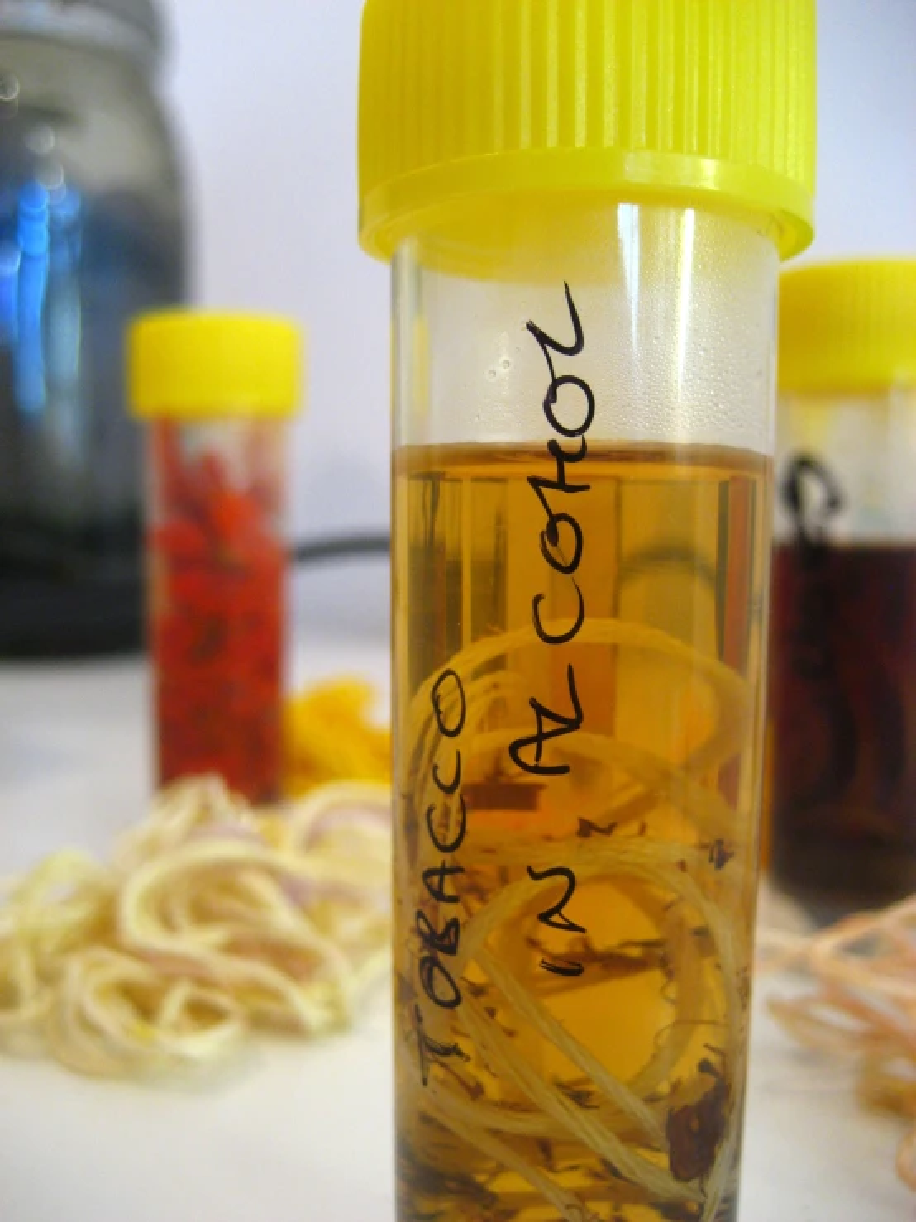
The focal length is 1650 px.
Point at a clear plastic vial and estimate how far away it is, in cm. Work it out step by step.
Position in the image: (217, 539)
Endpoints: (210, 315), (237, 791)
Size in pixels = sqrt((237 - 210)**2 + (791 - 315)**2) = 477 px
Actual size ~ 8.2 cm
Distance = focal length * actual size / size in pixels = 1650 * 8.2 / 477 = 28.4 cm
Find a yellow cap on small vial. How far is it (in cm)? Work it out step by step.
Position in the image: (214, 366)
Endpoints: (128, 364), (301, 367)
Size in pixels = sqrt((301 - 128)**2 + (367 - 364)**2) = 173 px
Actual size ~ 2.9 cm
Distance = focal length * actual size / size in pixels = 1650 * 2.9 / 173 = 27.7 cm
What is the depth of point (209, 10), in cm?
39.4
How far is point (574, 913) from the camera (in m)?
0.166
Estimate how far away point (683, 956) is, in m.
0.168
